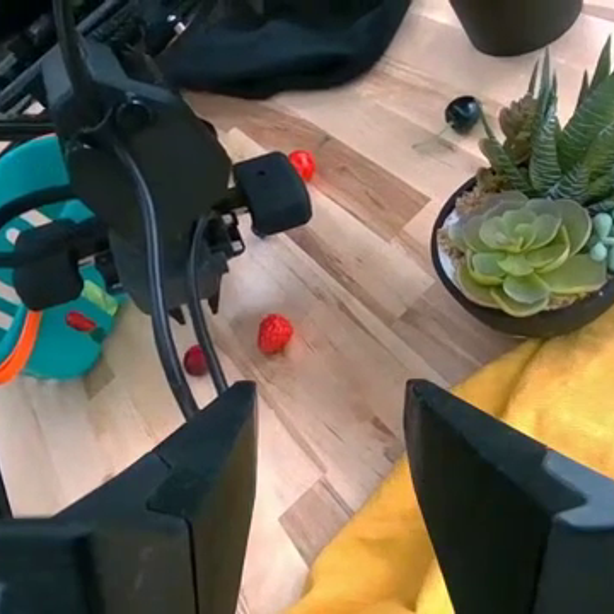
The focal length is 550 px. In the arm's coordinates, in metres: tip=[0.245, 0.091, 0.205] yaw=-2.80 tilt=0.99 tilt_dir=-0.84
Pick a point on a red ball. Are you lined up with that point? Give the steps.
Red ball: at (277, 330)
Going straight down, the gripper lands at: (523, 537)
Gap right in the picture ≈ -0.130 m
Gap up in the picture ≈ 0.140 m
Picture right, in the arm's axes = (cos(yaw), sin(yaw)) = (cos(-2.80), sin(-2.80)) = (-0.942, -0.335)
Picture up, in the arm's axes = (-sin(yaw), cos(yaw)) = (0.335, -0.942)
Move = gap right × picture right + gap up × picture up = -0.130 × (-0.942, -0.335) + 0.140 × (0.335, -0.942) = (0.169, -0.088) m
Target = tip + move = (0.245, 0.091) + (0.169, -0.088) = (0.414, 0.003) m
Length of the move = √(0.169² + (-0.088)²) = 0.191 m
Lined up (within 0.02 m)? 0.191 ≥ 0.02, so no
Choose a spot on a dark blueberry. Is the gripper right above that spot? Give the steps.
Dark blueberry: at (463, 111)
Going straight down, the gripper lands at: (523, 537)
Gap right in the picture ≈ 0.019 m, ignoring height (the point only appears left of the landing spot because of the viewpoint)
Gap up in the picture ≈ 0.278 m
Picture right, in the arm's axes = (cos(yaw), sin(yaw)) = (cos(-2.80), sin(-2.80)) = (-0.942, -0.335)
Picture up, in the arm's axes = (-sin(yaw), cos(yaw)) = (0.335, -0.942)
Move = gap right × picture right + gap up × picture up = 0.019 × (-0.942, -0.335) + 0.278 × (0.335, -0.942) = (0.075, -0.268) m
Target = tip + move = (0.245, 0.091) + (0.075, -0.268) = (0.320, -0.177) m
Length of the move = √(0.075² + (-0.268)²) = 0.278 m
Lined up (within 0.02 m)? 0.278 ≥ 0.02, so no
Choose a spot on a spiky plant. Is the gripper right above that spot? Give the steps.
Spiky plant: at (587, 152)
Going straight down, the gripper lands at: (523, 537)
Gap right in the picture ≈ 0.071 m
Gap up in the picture ≈ 0.140 m
Picture right, in the arm's axes = (cos(yaw), sin(yaw)) = (cos(-2.80), sin(-2.80)) = (-0.942, -0.335)
Picture up, in the arm's axes = (-sin(yaw), cos(yaw)) = (0.335, -0.942)
Move = gap right × picture right + gap up × picture up = 0.071 × (-0.942, -0.335) + 0.140 × (0.335, -0.942) = (-0.020, -0.156) m
Target = tip + move = (0.245, 0.091) + (-0.020, -0.156) = (0.225, -0.065) m
Length of the move = √((-0.020)² + (-0.156)²) = 0.157 m
Lined up (within 0.02 m)? 0.157 ≥ 0.02, so no
